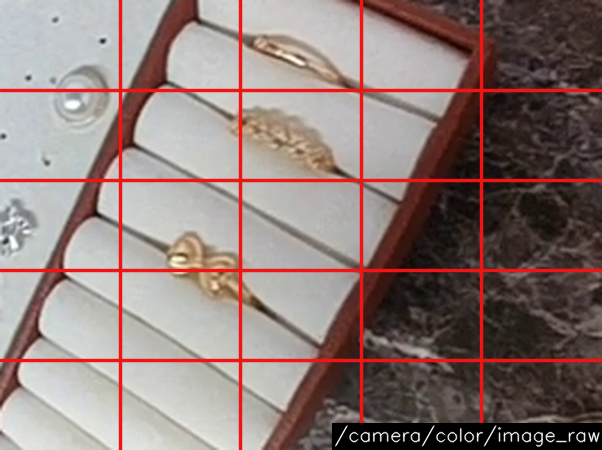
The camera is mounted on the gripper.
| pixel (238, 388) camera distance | 14.9 cm |
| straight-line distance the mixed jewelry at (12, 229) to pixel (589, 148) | 12.4 cm |
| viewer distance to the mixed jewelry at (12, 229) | 16.1 cm |
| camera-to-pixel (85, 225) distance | 15.7 cm |
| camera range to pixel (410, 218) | 14.1 cm |
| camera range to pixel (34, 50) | 16.2 cm |
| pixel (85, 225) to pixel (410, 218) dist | 6.7 cm |
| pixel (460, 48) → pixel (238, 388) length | 7.7 cm |
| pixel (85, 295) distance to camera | 15.8 cm |
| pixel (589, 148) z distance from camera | 15.4 cm |
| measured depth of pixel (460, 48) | 14.1 cm |
